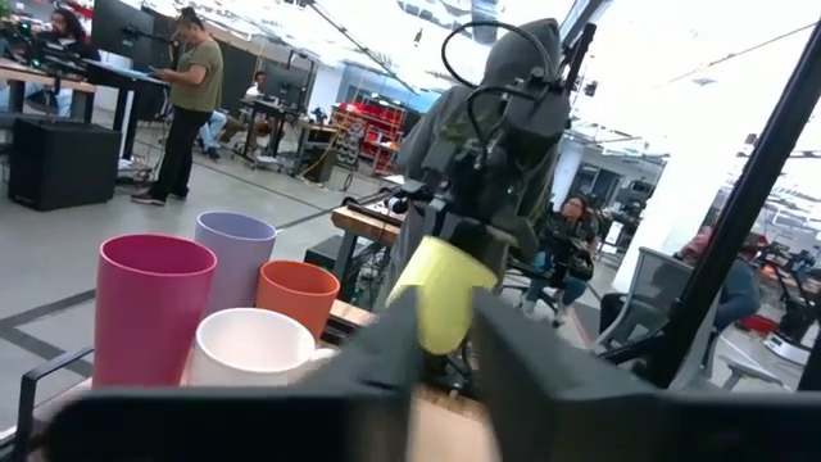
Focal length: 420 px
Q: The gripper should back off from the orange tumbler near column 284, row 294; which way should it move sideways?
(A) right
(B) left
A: A
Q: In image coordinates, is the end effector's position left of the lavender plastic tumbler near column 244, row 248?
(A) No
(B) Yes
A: A
